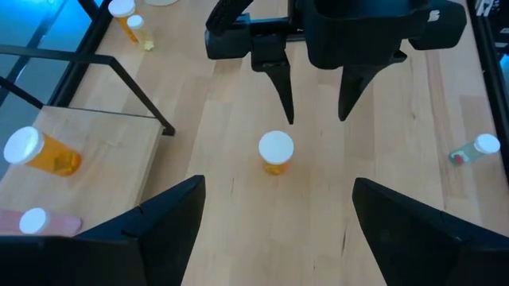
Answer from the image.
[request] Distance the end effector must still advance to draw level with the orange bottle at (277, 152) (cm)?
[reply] roughly 21.0 centimeters
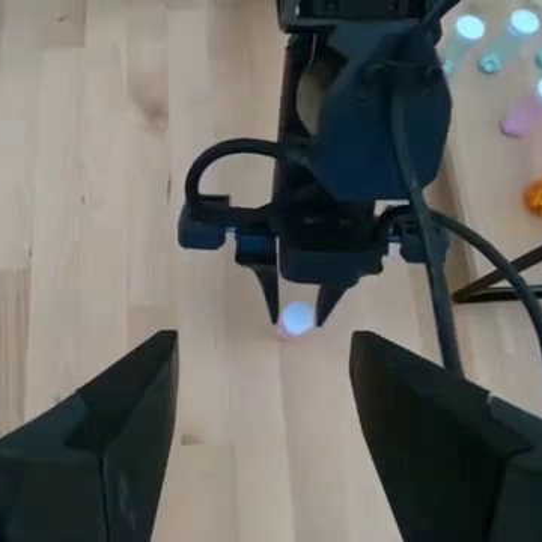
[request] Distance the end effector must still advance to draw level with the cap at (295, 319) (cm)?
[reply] roughly 27.8 centimeters
